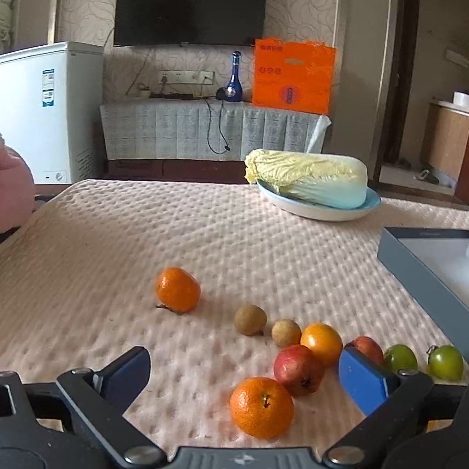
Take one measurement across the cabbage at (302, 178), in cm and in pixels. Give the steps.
Real span ≈ 19.7 cm
Endpoints: (245, 174), (367, 184)
Span in pixels = sqrt((367 - 245)^2 + (184 - 174)^2) = 122 px
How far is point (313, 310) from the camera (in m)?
0.316
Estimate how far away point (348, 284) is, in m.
0.359
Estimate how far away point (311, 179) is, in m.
0.505
